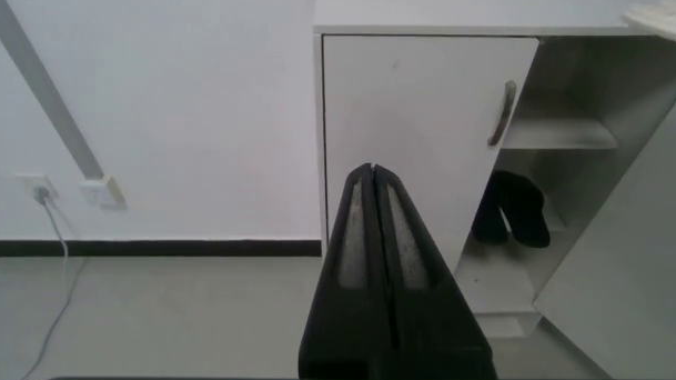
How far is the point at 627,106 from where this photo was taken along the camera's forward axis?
601 millimetres

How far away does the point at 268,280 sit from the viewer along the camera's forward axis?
42.04 inches

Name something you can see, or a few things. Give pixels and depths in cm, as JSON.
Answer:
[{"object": "open door", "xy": [633, 277], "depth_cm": 63.9}, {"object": "dark slippers", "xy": [511, 210], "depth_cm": 78.0}]

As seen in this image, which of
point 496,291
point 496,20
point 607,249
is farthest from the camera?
point 496,291

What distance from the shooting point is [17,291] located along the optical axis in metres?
1.043

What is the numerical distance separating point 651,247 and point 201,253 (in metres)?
1.084

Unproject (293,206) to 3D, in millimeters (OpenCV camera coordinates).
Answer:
(-122, 44, 991)

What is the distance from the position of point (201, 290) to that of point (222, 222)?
0.208 metres

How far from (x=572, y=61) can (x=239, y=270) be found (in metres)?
0.998

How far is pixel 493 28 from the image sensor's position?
404mm

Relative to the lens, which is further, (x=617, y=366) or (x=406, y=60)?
(x=617, y=366)

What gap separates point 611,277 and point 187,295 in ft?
3.374

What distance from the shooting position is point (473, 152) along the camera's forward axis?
0.524 metres

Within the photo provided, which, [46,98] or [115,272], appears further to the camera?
[115,272]

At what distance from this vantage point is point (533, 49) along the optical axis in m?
0.423

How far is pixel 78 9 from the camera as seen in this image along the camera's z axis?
65.9cm

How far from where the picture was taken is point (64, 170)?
904 millimetres

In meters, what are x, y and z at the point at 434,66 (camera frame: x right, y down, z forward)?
(0.116, -0.149, 0.433)
